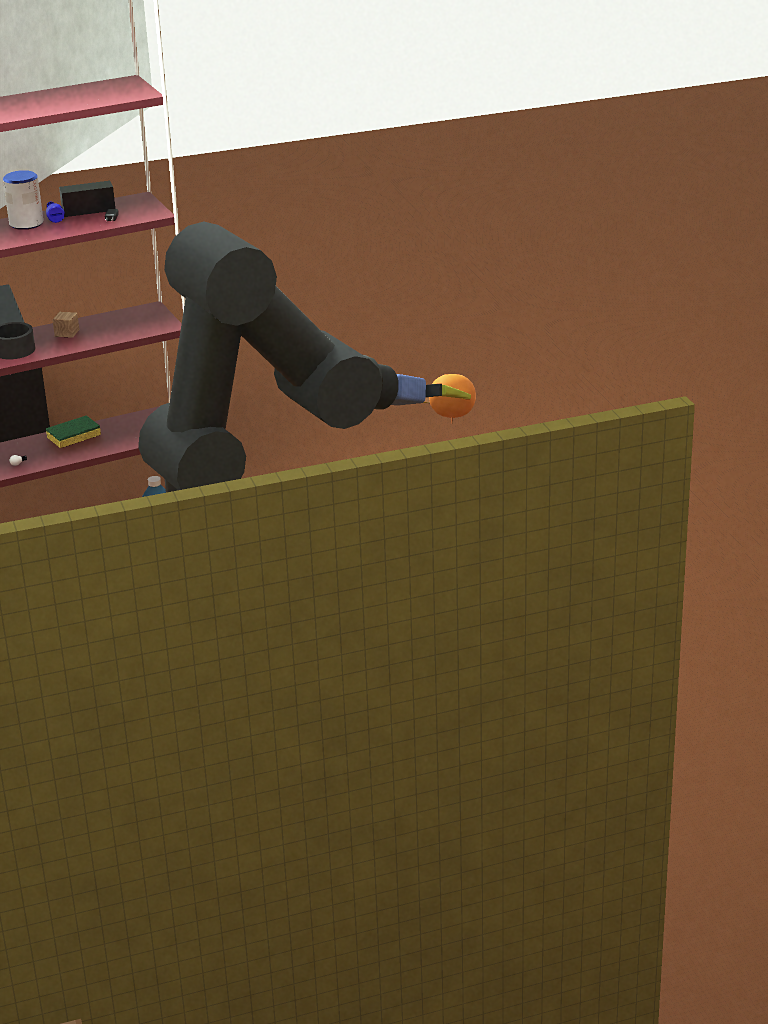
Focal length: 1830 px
Query: Along the viewing direction, how far away is the point at column 335, row 971 (m)? No need to be exact. Tell me briefly.
Result: 2.1 m or so.
Query: Work out which of the point at column 653, row 843 and the point at column 383, row 395 is closer to the camera. Tell me briefly.
Result: Should be the point at column 653, row 843.
Query: Which is the more faraway one, the point at column 84, row 318 or the point at column 222, row 397? Tell me briefly.
Result: That would be the point at column 84, row 318.
Query: Distance, the point at column 335, row 971 to the point at column 256, row 346 (m)? No need to be exact. Tell me briefly.
Result: 0.9 m
Query: Quick check: how far is the point at column 428, row 398 from the point at column 653, row 843 (m)? No need to be exact. Tell me briefly.
Result: About 0.9 m.
Query: how far away is the point at column 428, row 398 from the camera in this shot
(in m) No need to be exact. Tell me briefly.
Result: Looks like 2.8 m.
Query: Looking at this photo, what's the depth of the point at column 256, row 346 (m)? No need to be exact. Tell me briefly.
Result: Estimated at 2.5 m.
